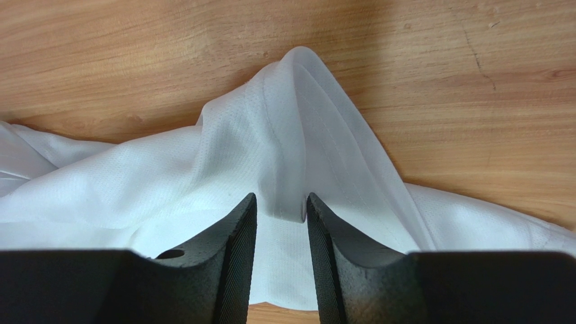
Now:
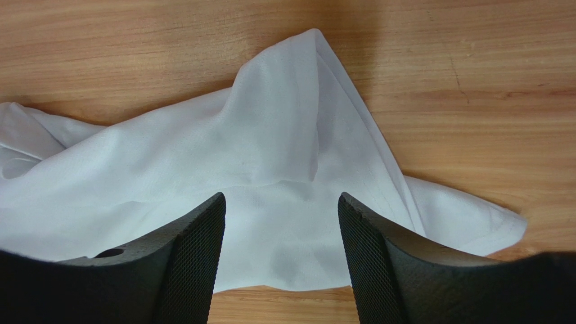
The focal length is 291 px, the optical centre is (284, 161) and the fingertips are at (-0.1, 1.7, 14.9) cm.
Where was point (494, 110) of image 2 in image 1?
[534, 97]
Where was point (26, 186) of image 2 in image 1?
[18, 205]
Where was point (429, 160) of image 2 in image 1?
[446, 164]
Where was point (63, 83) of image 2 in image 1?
[39, 96]
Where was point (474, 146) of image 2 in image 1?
[506, 145]
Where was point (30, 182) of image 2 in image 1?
[22, 200]
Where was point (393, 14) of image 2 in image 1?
out of view
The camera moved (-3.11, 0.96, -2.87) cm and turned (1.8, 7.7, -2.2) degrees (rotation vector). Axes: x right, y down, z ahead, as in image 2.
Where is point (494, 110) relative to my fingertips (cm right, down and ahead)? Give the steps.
In image 1: (534, 97)
Lens distortion: small
Without the rotation = (534, 97) rotated by (-1.8, -7.7, 2.2) degrees = (473, 120)
Shift in x = 473 - 494 = -21 px
Pixels from centre = 473 - 284 = 189 px
Depth = (focal length * move right - pixels from centre * move ahead) / shift = (291 * (-3.11) - 189 * (-2.87)) / (-21) = (-905.01 - (-542.43)) / (-21) = -362.58 / (-21) = 17.3 cm
Right of the camera ≈ 12.7 cm
Down from the camera ≈ -3.0 cm
From the fingertips = (right, down, depth) - fingertips = (12.7, -3.0, 17.3) - (-0.1, 1.7, 14.9) = (12.8, -4.7, 2.4) cm
Is that point where the fingertips would close? no
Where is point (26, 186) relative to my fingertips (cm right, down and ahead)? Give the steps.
In image 1: (18, 205)
Lens distortion: small
Without the rotation = (18, 205) rotated by (-1.8, -7.7, 2.2) degrees = (-68, 209)
Shift in x = -68 - 26 = -94 px
Pixels from centre = -68 - 284 = -352 px
Depth = (focal length * move right - pixels from centre * move ahead) / shift = (291 * (-3.11) - (-352) * (-2.87)) / (-94) = (-905.01 - 1010.24) / (-94) = -1915.25 / (-94) = 20.4 cm
Right of the camera ≈ -18.3 cm
Down from the camera ≈ 1.8 cm
From the fingertips = (right, down, depth) - fingertips = (-18.3, 1.8, 20.4) - (-0.1, 1.7, 14.9) = (-18.2, 0.1, 5.5) cm
Is that point where the fingertips would close? no
